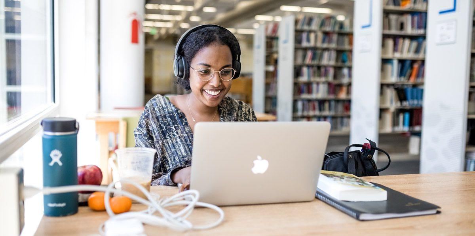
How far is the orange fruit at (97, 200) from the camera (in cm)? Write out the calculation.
Endpoints: (96, 191), (96, 211)
Real size ≈ 4.7 cm
Size in pixels = 211 - 191 = 20 px
Focal length ≈ 400 px
Distance = focal length * real size / size in pixels = 400 * 4.7 / 20 = 94.0 cm
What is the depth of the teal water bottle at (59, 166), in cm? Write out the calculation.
Endpoints: (59, 117), (59, 216)
Real size ≈ 22.0 cm
Size in pixels = 216 - 117 = 99 px
Distance = focal length * real size / size in pixels = 400 * 22.0 / 99 = 88.9 cm
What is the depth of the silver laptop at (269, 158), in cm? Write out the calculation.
Endpoints: (191, 162), (322, 162)
Real size ≈ 32.1 cm
Size in pixels = 322 - 191 = 131 px
Distance = focal length * real size / size in pixels = 400 * 32.1 / 131 = 98.0 cm
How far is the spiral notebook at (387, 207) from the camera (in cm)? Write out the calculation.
Endpoints: (316, 193), (440, 208)
Real size ≈ 31.6 cm
Size in pixels = sqrt((440 - 316)^2 + (208 - 193)^2) = 125 px
Distance = focal length * real size / size in pixels = 400 * 31.6 / 125 = 101.1 cm
